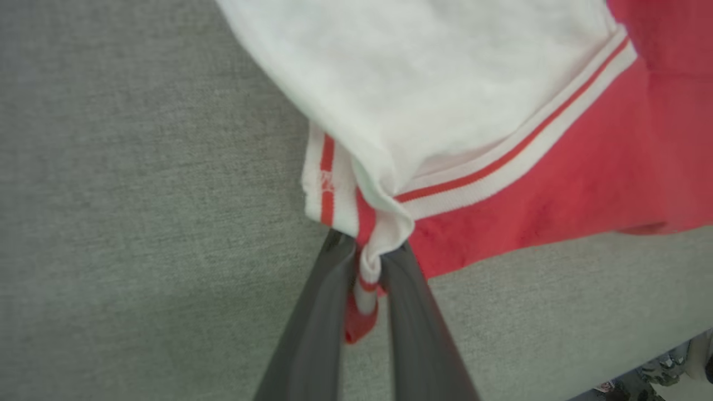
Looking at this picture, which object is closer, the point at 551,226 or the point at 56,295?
the point at 56,295

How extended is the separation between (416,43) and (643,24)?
0.391 feet

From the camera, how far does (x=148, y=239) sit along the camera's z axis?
95 mm

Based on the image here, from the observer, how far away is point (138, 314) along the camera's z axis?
0.097 m

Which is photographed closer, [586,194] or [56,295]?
[56,295]

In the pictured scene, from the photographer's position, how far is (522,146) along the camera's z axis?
11.0 cm

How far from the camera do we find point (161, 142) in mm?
93

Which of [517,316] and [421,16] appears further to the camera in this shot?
[517,316]

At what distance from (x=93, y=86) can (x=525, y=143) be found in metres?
0.161

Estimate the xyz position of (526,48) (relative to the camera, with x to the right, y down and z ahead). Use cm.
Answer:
(7.0, -5.9, 10.9)

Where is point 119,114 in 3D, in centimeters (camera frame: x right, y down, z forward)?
(-8.1, -2.6, 9.0)

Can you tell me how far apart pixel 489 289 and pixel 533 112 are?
81 millimetres

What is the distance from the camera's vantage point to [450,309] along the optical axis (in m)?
0.121

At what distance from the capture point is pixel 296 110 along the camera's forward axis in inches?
3.91

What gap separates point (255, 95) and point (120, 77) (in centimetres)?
4.5

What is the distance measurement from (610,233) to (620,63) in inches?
3.22

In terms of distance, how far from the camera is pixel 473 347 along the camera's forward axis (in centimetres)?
12.7

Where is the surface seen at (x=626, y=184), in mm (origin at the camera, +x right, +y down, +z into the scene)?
(127, -3, 122)

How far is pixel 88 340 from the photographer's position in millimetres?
95

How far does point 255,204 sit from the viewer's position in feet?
0.328

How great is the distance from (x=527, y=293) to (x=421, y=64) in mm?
116
